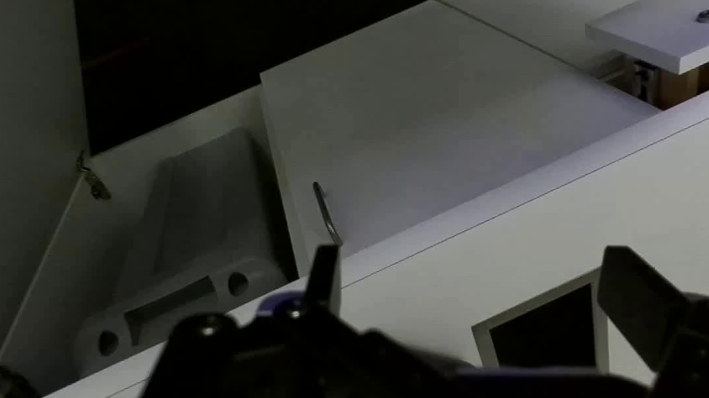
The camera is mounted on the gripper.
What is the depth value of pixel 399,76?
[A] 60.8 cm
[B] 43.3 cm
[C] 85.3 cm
C
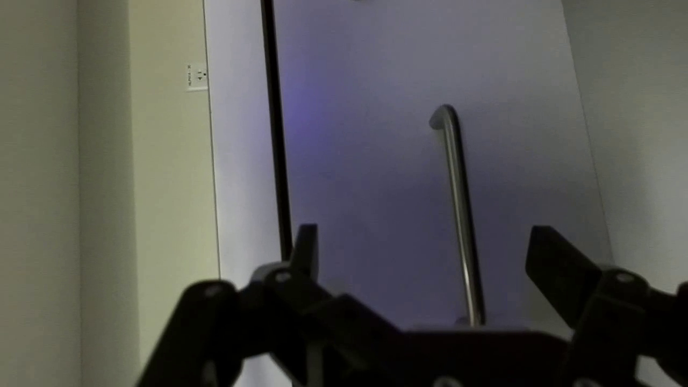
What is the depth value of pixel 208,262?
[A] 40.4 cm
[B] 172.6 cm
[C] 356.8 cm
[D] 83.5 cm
D
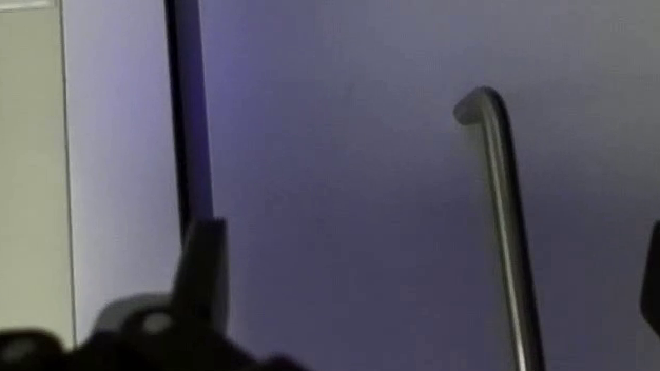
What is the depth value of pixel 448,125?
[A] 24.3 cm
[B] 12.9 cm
A
